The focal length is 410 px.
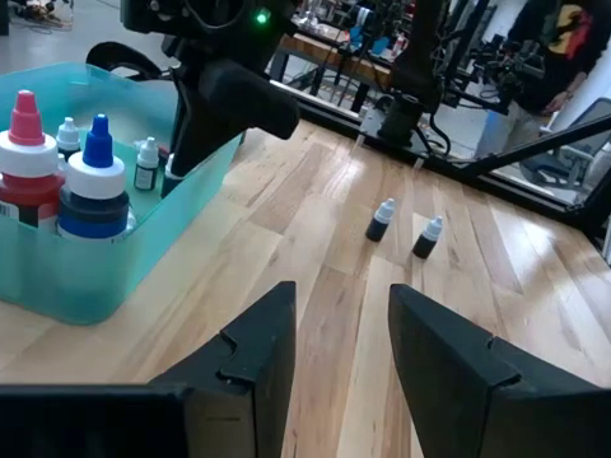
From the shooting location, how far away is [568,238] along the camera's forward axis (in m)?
0.673

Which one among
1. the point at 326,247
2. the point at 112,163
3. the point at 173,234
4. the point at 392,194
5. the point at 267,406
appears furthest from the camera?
the point at 392,194

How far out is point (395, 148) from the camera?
0.722m

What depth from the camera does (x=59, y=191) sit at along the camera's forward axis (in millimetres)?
230

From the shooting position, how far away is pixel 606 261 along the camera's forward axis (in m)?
0.640

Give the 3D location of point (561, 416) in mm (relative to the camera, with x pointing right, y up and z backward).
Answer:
(29, -21, -45)

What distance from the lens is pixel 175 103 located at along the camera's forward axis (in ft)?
1.469

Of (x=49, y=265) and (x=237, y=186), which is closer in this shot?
(x=49, y=265)

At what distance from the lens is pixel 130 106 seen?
452mm

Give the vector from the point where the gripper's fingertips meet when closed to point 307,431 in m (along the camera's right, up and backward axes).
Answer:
(-0.011, -0.098, -0.128)

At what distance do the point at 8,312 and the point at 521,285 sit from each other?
0.492 metres

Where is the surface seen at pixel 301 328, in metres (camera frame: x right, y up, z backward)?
(-0.003, -0.074, -0.305)

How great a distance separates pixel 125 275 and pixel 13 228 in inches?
2.57

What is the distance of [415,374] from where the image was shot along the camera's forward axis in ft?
0.285

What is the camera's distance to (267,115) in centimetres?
26.7

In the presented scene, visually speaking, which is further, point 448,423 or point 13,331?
point 13,331

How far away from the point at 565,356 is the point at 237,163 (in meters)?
0.409

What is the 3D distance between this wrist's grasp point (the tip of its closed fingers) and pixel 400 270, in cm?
32.5

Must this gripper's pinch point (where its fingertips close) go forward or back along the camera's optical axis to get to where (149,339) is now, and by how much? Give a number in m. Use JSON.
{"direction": "forward", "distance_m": 0.149}

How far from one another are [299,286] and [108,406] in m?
0.314

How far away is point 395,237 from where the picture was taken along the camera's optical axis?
477mm

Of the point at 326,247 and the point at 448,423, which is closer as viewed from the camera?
the point at 448,423

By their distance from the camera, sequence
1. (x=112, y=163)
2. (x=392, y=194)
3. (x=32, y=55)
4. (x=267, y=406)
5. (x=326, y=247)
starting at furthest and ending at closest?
(x=32, y=55), (x=392, y=194), (x=326, y=247), (x=112, y=163), (x=267, y=406)

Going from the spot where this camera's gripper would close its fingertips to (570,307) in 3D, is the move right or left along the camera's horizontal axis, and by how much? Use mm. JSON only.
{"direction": "right", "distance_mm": 302}

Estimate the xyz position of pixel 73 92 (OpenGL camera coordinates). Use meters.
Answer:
(-0.244, 0.144, -0.435)

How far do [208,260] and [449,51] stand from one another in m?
0.626
